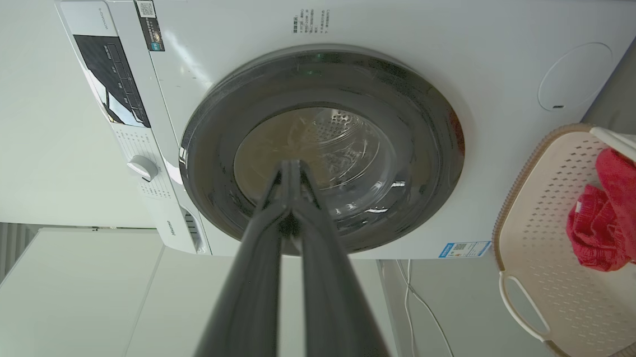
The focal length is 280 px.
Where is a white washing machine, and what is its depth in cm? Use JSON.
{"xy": [392, 72], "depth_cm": 35.8}
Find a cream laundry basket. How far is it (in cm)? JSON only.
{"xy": [589, 303], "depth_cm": 40.6}
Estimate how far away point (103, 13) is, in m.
0.366
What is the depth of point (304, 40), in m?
0.376
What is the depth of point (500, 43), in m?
0.373
